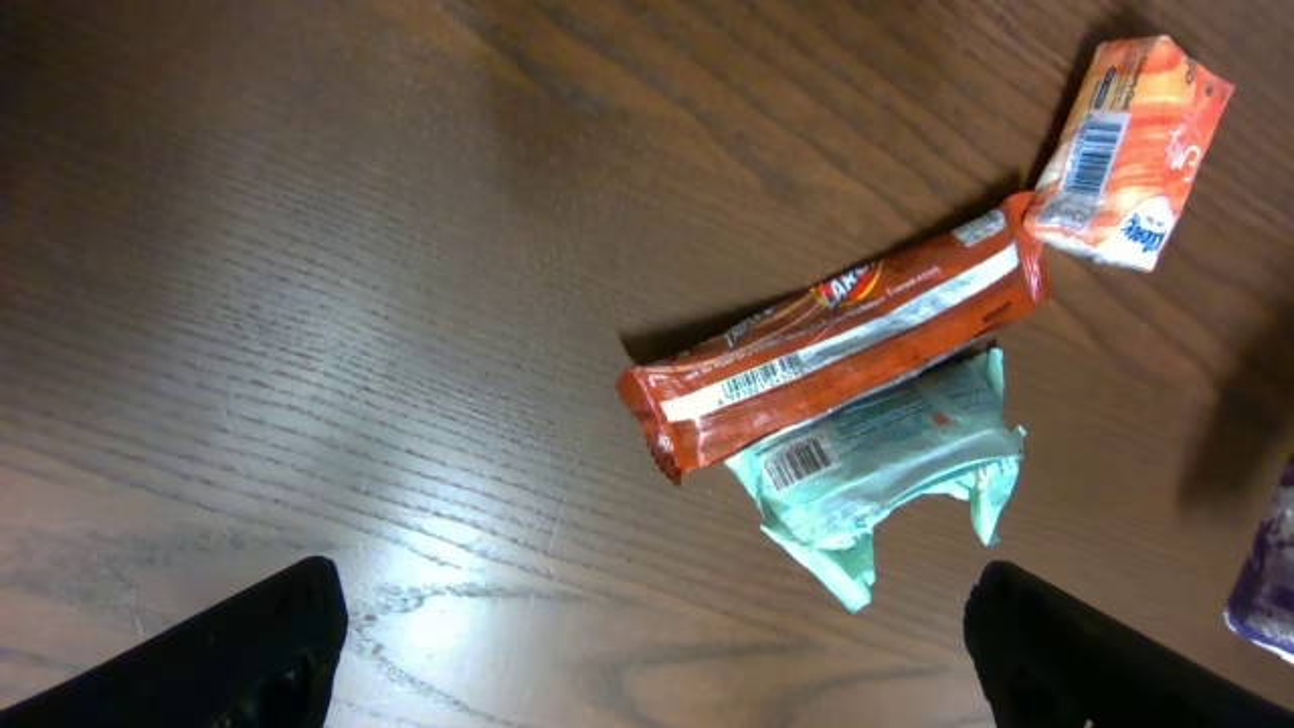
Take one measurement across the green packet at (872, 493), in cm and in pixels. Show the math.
Physical span ≈ 9.8 cm
Opposite edges: (776, 541), (1008, 427)
Apparent span = √((1008 − 776)² + (541 − 427)²) = 258 px
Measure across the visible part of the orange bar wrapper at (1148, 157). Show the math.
Physical span ≈ 4.9 cm
Opposite edges: (1066, 122), (1194, 178)
Apparent span = √((1194 − 1066)² + (178 − 122)²) = 140 px
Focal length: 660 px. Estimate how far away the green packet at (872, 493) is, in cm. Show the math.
Depth = focal length × physical span ÷ apparent span = 660 × 9.8 ÷ 258 = 25.1 cm
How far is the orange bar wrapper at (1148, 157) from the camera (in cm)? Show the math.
Depth = focal length × physical span ÷ apparent span = 660 × 4.9 ÷ 140 = 23.1 cm
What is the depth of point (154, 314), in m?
0.21
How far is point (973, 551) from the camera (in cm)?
32.1
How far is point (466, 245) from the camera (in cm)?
22.4
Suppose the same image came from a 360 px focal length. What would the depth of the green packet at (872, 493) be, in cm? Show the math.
Depth = focal length × physical span ÷ apparent span = 360 × 9.8 ÷ 258 = 13.7 cm
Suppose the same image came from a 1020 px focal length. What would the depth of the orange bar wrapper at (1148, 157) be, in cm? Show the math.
Depth = focal length × physical span ÷ apparent span = 1020 × 4.9 ÷ 140 = 35.7 cm
